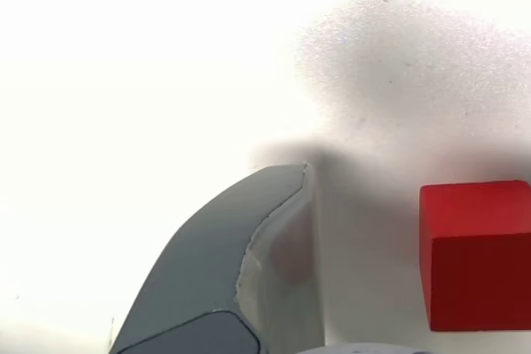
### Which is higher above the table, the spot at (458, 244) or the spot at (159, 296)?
spot at (159, 296)

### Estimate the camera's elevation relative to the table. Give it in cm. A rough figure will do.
16

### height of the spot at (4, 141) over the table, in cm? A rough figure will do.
0

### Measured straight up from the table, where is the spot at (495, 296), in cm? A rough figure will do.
4

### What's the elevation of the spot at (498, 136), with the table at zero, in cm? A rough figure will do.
0

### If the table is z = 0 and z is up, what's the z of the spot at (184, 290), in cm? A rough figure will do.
10

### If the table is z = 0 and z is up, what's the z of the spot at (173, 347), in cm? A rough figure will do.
11

